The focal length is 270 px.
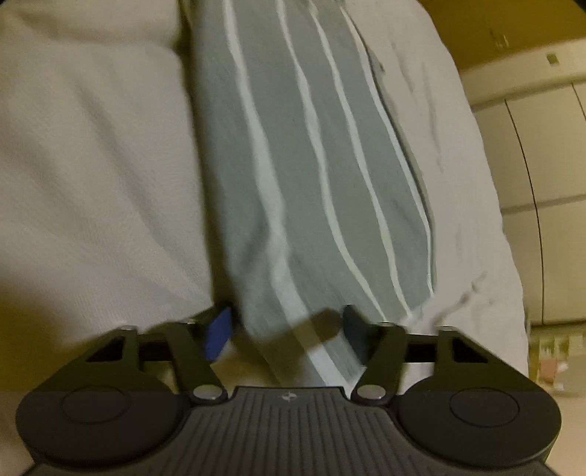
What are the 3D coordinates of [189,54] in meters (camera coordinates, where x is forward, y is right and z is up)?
(0.101, -0.047, 0.086)

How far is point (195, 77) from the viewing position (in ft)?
0.332

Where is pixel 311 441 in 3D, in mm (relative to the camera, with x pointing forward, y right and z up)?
(42, 4, -39)

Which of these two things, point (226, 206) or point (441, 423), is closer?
point (441, 423)

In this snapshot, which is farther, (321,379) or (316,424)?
(321,379)

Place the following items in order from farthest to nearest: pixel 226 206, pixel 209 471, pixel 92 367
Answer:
pixel 226 206 → pixel 92 367 → pixel 209 471

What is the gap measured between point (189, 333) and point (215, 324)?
0.053ft

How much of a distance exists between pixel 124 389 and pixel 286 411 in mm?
39

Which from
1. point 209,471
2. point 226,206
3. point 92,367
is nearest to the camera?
point 209,471

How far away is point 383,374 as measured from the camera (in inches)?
2.49

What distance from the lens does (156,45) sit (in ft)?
0.307

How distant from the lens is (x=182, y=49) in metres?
0.098

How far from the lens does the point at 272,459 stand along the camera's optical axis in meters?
0.037

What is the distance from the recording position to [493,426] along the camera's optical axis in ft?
0.118

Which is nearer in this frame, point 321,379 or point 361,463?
point 361,463

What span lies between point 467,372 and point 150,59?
0.162 m

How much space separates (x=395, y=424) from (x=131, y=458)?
5.3 centimetres

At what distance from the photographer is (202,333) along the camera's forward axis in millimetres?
90

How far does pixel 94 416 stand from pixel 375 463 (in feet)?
0.190

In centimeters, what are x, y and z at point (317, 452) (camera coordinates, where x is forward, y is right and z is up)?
(3.9, 0.5, -3.9)

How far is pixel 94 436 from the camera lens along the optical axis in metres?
0.033

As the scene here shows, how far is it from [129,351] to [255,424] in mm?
47

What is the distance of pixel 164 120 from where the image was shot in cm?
10.1
